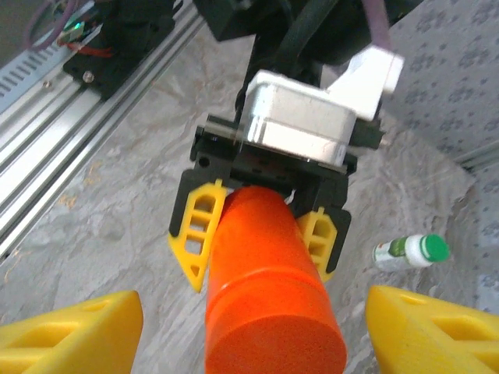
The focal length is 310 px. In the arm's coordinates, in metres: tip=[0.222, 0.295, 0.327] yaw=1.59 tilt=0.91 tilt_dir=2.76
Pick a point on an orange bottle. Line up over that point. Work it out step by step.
Orange bottle: pixel (269, 288)
Spot straight below the gripper: (239, 303)
Offset right in the picture ≈ 0.011 m
Offset up in the picture ≈ 0.005 m
Picture right, in the arm's axes = (cos(yaw), sin(yaw)) = (cos(1.59), sin(1.59)) = (-0.019, 1.000)
Picture up, in the arm's axes = (-sin(yaw), cos(yaw)) = (-1.000, -0.019)
Move = offset right × picture right + offset up × picture up = 0.011 × (-0.019, 1.000) + 0.005 × (-1.000, -0.019) = (-0.005, 0.011) m
New position = tip + move = (0.222, 0.295) + (-0.005, 0.011) = (0.217, 0.306) m
Length of the move = √((-0.005)² + 0.011²) = 0.012 m
Lined up already (within 0.02 m)? 0.012 < 0.02, so yes
